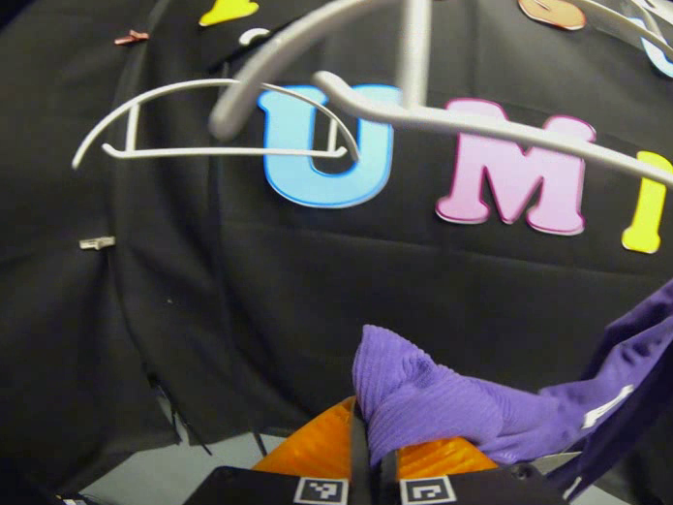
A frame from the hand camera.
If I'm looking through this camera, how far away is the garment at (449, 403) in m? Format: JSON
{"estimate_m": 0.101}
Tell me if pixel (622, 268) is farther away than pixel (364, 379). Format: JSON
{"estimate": true}
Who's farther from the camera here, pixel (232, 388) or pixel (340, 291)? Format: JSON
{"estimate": "pixel (232, 388)"}
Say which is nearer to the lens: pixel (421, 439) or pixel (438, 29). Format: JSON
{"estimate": "pixel (421, 439)"}
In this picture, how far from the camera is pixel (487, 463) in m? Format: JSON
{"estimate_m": 0.071}
